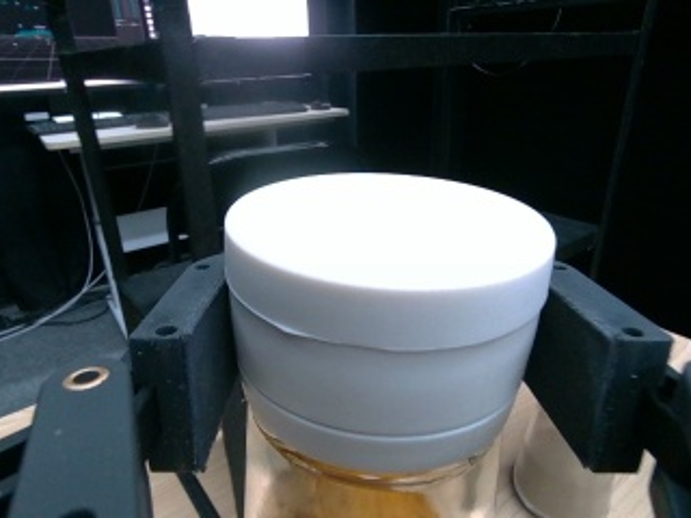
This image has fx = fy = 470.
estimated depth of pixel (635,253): 114.6 cm
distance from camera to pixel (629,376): 6.5 cm
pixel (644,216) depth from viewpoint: 111.9 cm
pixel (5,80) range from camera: 131.8 cm
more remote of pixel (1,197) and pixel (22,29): pixel (1,197)
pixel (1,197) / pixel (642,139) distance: 195.0 cm
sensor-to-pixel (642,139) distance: 109.0 cm
